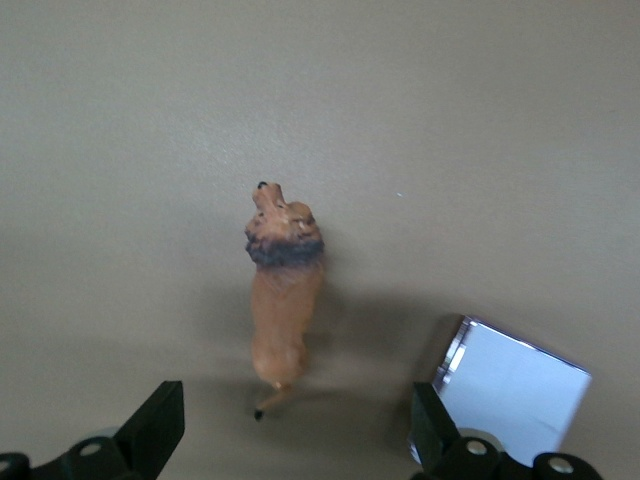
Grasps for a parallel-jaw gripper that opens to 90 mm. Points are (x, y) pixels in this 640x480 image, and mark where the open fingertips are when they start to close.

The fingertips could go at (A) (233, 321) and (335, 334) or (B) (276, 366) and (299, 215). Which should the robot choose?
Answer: A

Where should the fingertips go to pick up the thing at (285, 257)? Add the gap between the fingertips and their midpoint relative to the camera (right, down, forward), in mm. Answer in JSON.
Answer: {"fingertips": [[232, 289], [343, 291]], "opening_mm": 54, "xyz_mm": [-17, 22, 187]}

